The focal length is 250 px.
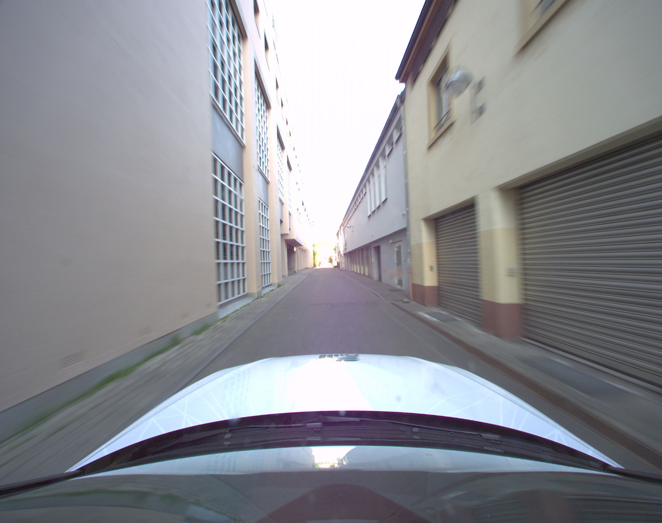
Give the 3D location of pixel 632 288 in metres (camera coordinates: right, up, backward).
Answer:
(3.64, -0.34, -3.04)

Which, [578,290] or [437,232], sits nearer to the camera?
[578,290]

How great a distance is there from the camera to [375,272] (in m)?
17.2

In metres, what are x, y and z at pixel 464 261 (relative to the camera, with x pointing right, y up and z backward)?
(3.42, -0.05, -6.58)

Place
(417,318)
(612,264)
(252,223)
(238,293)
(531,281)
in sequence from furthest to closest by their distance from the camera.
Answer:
1. (252,223)
2. (238,293)
3. (417,318)
4. (531,281)
5. (612,264)

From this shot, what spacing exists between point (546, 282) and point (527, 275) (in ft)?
1.41

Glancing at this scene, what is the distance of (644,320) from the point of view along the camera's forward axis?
2.92 m

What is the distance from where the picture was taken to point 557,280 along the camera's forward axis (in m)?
3.97

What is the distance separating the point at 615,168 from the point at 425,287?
5.43 meters

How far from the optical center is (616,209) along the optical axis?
10.3 ft

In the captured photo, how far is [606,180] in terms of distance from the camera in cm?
325

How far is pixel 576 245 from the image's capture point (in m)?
3.66

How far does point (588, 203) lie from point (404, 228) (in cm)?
680

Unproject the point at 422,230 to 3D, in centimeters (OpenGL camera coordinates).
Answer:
(287, 95, -819)

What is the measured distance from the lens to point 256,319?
21.1 feet

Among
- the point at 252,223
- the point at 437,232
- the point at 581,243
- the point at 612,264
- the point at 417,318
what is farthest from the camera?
the point at 252,223

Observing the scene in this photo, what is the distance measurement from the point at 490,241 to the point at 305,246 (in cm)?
3459

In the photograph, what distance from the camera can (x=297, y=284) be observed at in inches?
641

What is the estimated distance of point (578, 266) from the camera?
143 inches

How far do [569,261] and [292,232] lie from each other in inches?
853

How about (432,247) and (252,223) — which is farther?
(252,223)

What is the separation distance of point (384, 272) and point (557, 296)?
10.2m

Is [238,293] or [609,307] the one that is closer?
[609,307]
